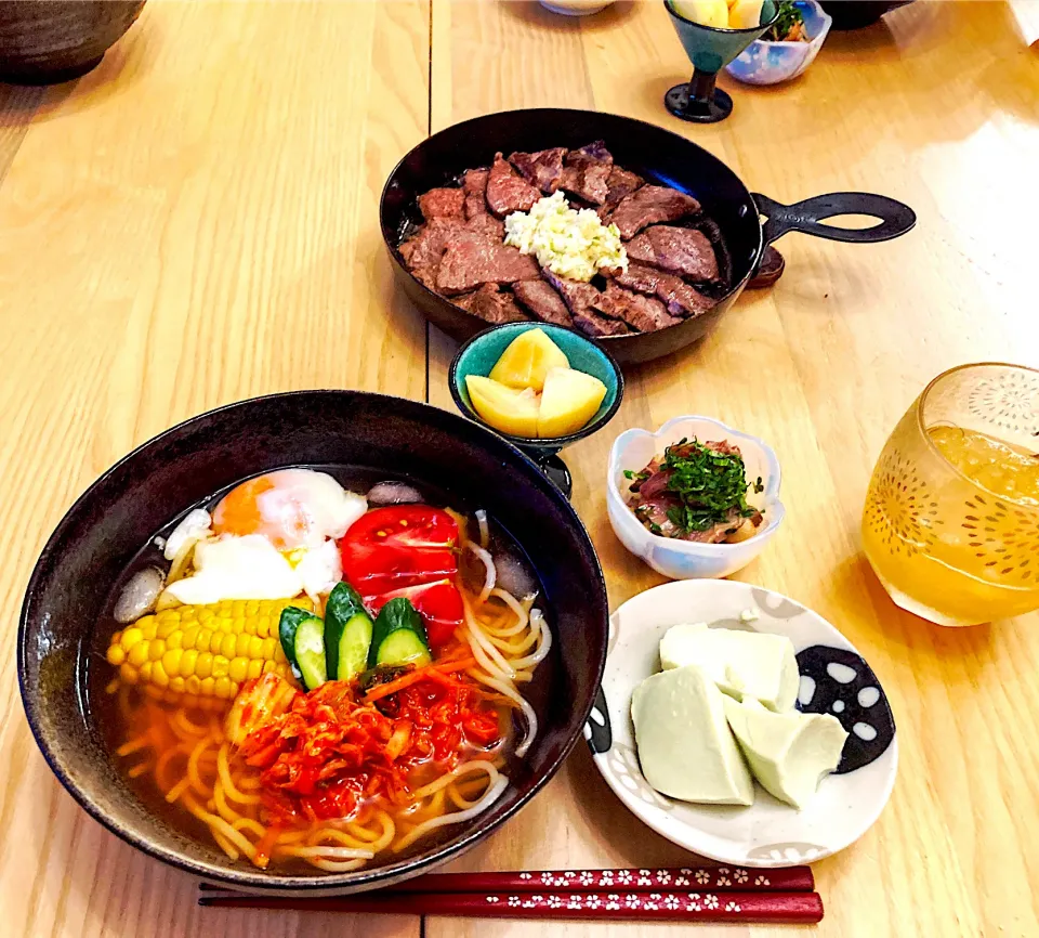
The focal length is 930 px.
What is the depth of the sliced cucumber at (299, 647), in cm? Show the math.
Opposite edges: (300, 607), (305, 688)
True size: about 3.2 cm
Apparent size = sqrt((305 - 300)^2 + (688 - 607)^2) = 81 px
Depth = focal length * true size / apparent size = 930 * 3.2 / 81 = 36.7 cm
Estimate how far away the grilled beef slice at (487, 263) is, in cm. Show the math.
Opposite edges: (436, 282), (535, 261)
True size: about 6.1 cm
Apparent size = sqrt((535 - 436)^2 + (282 - 261)^2) = 101 px
Depth = focal length * true size / apparent size = 930 * 6.1 / 101 = 56.2 cm
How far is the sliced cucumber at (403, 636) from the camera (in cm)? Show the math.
Opposite edges: (398, 597), (398, 666)
True size: about 2.8 cm
Apparent size = 666 - 597 = 69 px
Depth = focal length * true size / apparent size = 930 * 2.8 / 69 = 37.7 cm
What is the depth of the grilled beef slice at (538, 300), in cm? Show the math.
Opposite edges: (521, 280), (569, 327)
True size: about 4.0 cm
Apparent size = sqrt((569 - 521)^2 + (327 - 280)^2) = 67 px
Depth = focal length * true size / apparent size = 930 * 4.0 / 67 = 55.5 cm
